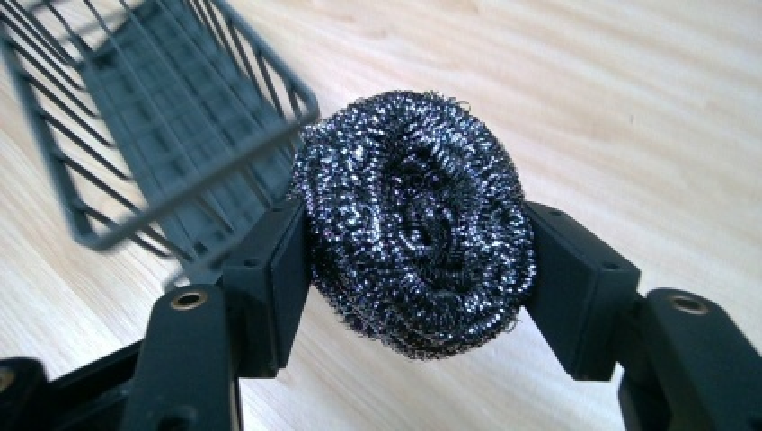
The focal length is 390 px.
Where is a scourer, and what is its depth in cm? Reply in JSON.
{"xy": [405, 184], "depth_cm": 9.3}
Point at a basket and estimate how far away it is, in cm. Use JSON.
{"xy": [168, 103], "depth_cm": 27.4}
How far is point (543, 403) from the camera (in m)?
0.185
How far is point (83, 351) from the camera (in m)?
0.209
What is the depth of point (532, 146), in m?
0.249
